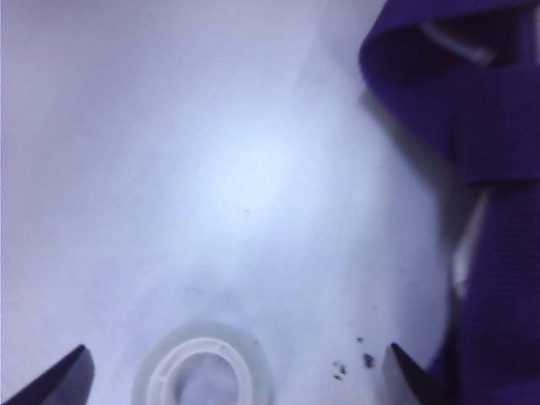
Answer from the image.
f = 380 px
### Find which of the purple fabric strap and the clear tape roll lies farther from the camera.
The clear tape roll.

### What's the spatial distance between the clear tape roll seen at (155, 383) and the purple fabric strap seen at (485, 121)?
Approx. 148 mm.

